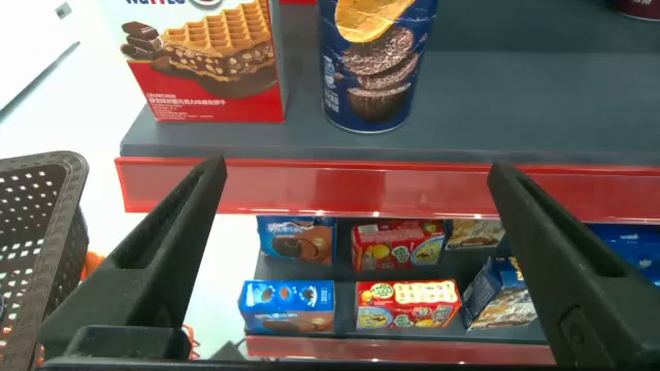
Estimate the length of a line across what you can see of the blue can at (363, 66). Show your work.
Real size ≈ 6.2 cm
Edge pixels: (322, 66), (420, 66)
Size in pixels = 420 − 322 = 98 px
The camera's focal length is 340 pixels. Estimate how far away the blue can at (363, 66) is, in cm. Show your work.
Distance = focal length × real size ÷ size in pixels = 340 × 6.2 ÷ 98 = 21.5 cm
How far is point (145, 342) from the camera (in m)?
0.062
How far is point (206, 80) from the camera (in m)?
0.220
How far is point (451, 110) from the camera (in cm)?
25.0
